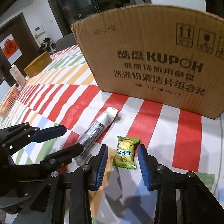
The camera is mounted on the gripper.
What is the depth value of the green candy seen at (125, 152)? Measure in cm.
roughly 12.3 centimeters
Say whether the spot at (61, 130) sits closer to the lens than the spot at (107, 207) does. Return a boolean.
false
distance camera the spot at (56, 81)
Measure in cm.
roughly 33.8 centimeters
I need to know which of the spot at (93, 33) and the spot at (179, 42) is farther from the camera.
the spot at (93, 33)
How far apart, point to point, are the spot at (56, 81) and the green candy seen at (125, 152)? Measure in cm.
roughly 34.5 centimeters
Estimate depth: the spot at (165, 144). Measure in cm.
roughly 12.6 centimeters
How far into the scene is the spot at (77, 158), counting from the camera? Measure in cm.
roughly 14.3 centimeters
